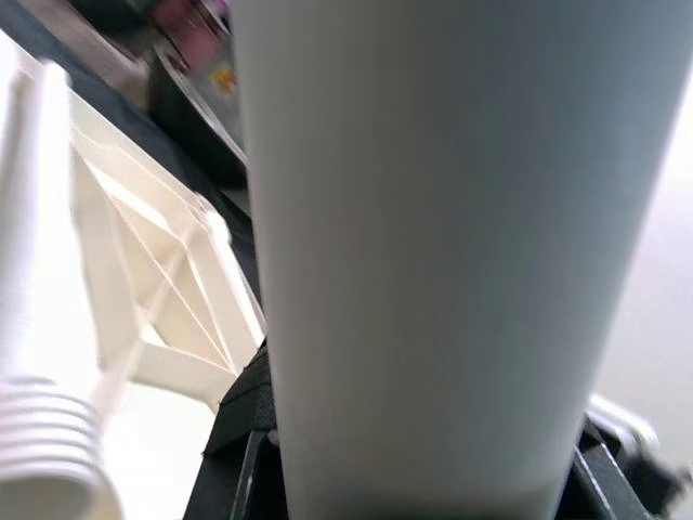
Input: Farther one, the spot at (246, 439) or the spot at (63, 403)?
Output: the spot at (63, 403)
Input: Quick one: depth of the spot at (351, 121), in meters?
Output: ~0.041 m
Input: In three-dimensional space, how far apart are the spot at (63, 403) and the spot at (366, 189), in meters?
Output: ~0.172 m
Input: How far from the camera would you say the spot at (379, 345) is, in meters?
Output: ~0.048 m
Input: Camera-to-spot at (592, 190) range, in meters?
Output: ~0.041 m
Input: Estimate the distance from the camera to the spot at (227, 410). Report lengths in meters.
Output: ~0.073 m
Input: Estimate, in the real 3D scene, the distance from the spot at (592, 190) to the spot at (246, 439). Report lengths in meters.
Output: ~0.056 m
